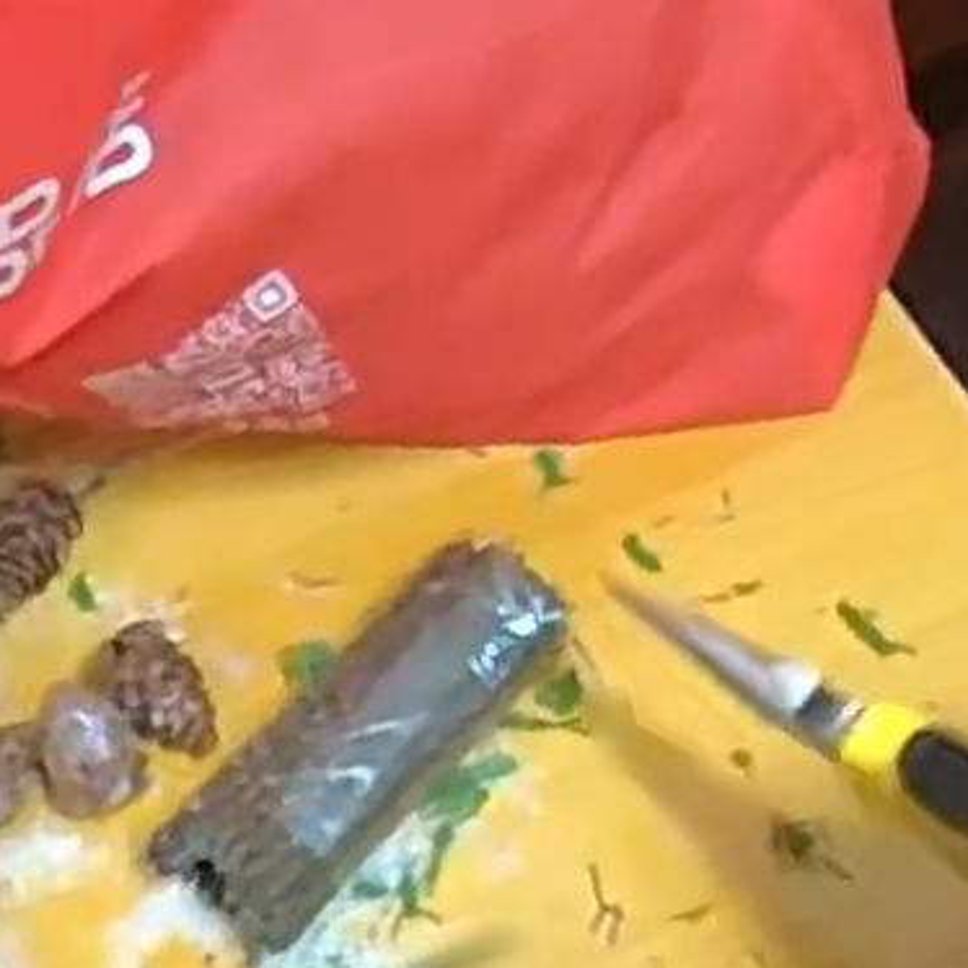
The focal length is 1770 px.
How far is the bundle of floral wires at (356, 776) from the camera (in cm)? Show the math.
Edges: (528, 565), (210, 909)
Physical size: about 10.9 cm
Size in the image = sqrt((528 - 210)^2 + (909 - 565)^2) = 468 px
Distance = focal length * physical size / size in the image = 1770 * 10.9 / 468 = 41.2 cm
